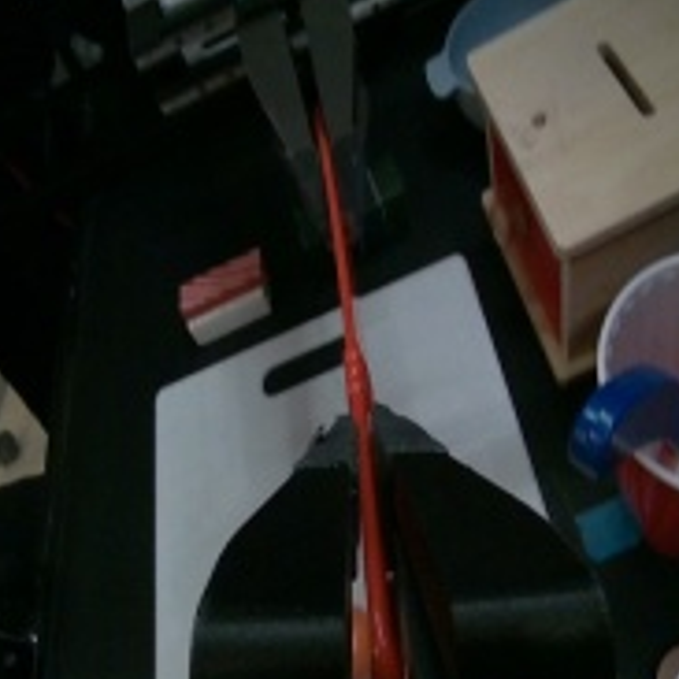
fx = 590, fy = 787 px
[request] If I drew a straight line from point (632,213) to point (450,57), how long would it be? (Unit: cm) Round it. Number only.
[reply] 25
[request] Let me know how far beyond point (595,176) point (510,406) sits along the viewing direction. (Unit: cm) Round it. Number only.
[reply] 7
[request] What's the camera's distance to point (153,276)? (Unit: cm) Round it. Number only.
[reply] 59
